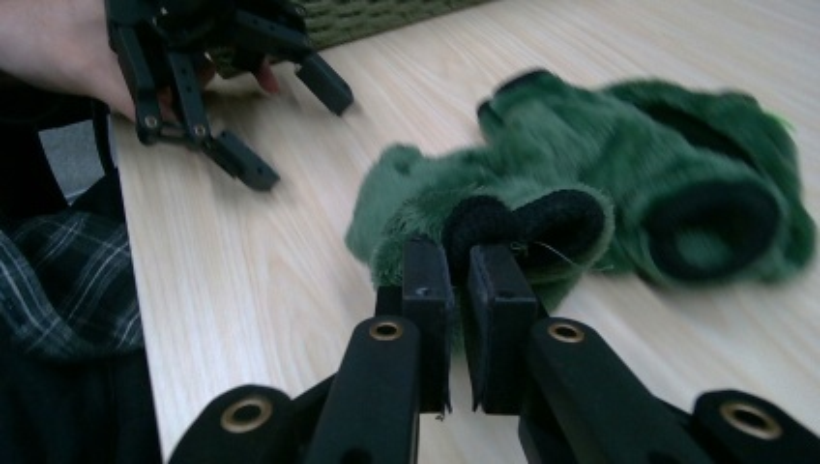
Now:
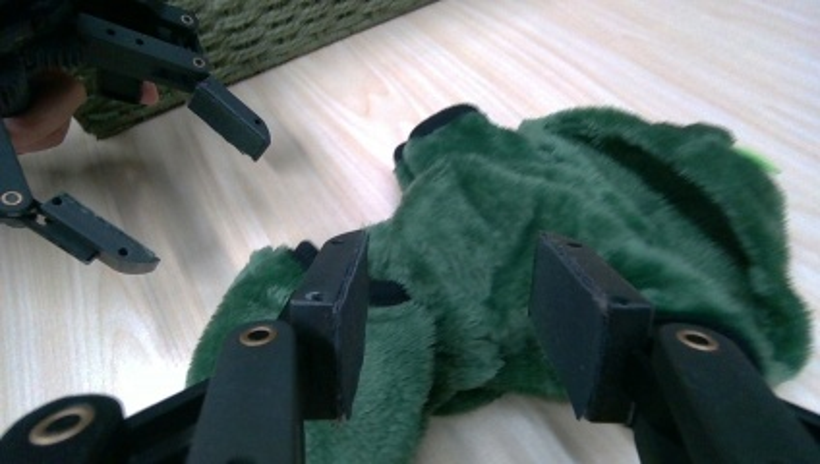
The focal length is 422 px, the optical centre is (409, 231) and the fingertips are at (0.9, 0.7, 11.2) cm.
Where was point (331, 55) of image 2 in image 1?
[415, 31]
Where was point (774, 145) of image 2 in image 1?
[785, 117]
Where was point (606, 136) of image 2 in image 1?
[652, 100]
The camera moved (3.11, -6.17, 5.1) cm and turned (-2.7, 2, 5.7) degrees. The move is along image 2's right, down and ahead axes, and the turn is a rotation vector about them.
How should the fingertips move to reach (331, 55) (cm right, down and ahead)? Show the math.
In image 1: (415, 31)
Lens distortion: small
With the camera's turn undone = (415, 31) rotated by (2.7, -2, -5.7) degrees = (379, 7)
Parallax in x = 379 - 331 = 48 px
Pixels from centre = 379 - 409 = -30 px
Depth = (focal length · move right - pixels from centre · move ahead) / parallax = (422 · 3.11 - (-30) · 5.1) / 48 = (1312.42 - (-153)) / 48 = 1465.42 / 48 = 30.5 cm
Right of the camera = (x - centre x) · depth / focal length = (331 - 409) · 30.5 / 422 = -5.6 cm
Down from the camera = (y - centre y) · depth / focal length = (55 - 231) · 30.5 / 422 = -12.7 cm
Offset = (right, down, depth) - fingertips = (-5.6, -12.7, 30.5) - (0.9, 0.7, 11.2) = (-6.5, -13.4, 19.3) cm
Is that point where the fingertips would close? no
